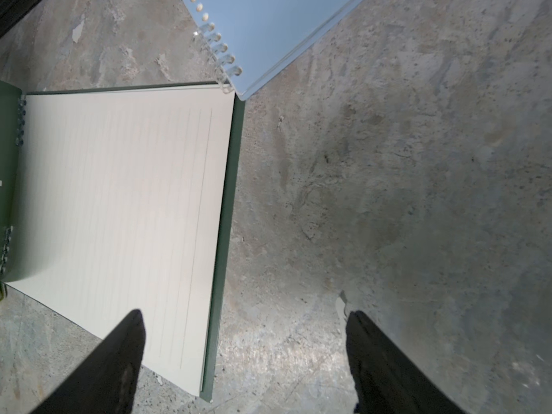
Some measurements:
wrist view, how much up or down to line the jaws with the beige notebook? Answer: up 5 millimetres
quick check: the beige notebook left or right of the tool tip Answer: left
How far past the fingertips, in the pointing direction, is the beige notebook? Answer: 133 millimetres
